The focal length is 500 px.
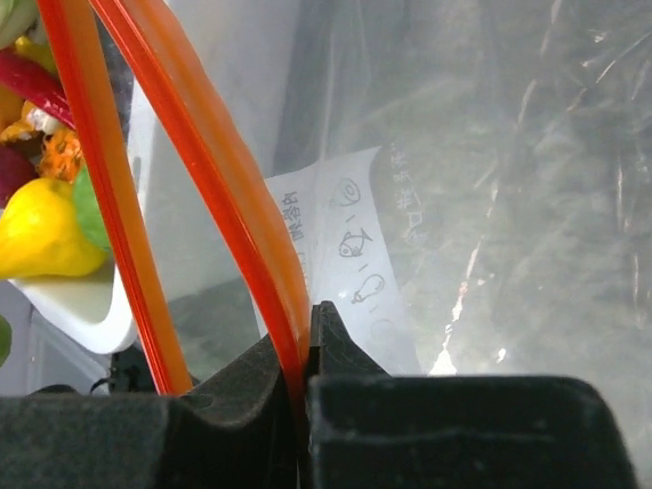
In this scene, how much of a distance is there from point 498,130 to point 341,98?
11.7 centimetres

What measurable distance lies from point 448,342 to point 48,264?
276mm

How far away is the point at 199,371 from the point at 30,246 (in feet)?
0.66

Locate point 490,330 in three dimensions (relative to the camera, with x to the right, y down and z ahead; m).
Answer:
(0.103, 0.054, 0.309)

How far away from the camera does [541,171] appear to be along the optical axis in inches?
11.22

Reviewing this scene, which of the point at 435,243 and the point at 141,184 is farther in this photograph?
the point at 435,243

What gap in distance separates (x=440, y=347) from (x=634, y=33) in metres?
0.21

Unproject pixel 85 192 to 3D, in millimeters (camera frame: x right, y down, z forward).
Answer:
(-150, -32, 309)

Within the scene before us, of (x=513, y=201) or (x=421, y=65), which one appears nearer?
(x=513, y=201)

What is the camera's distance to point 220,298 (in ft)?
1.47

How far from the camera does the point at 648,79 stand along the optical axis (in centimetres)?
25.2

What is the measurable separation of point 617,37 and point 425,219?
0.15m

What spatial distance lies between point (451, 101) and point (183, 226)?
18.6 cm

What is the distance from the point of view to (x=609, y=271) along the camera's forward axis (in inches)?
10.59

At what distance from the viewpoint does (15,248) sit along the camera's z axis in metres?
0.33

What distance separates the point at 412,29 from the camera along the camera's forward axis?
12.74 inches

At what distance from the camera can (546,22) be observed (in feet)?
0.91

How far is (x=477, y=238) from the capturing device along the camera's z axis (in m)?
0.31

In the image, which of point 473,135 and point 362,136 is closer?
point 473,135

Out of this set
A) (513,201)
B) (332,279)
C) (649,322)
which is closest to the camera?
(649,322)

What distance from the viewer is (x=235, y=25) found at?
30.2cm

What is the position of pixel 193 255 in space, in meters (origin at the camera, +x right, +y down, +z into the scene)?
(-0.088, 0.007, 0.332)

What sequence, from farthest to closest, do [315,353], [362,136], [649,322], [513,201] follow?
1. [362,136]
2. [513,201]
3. [649,322]
4. [315,353]
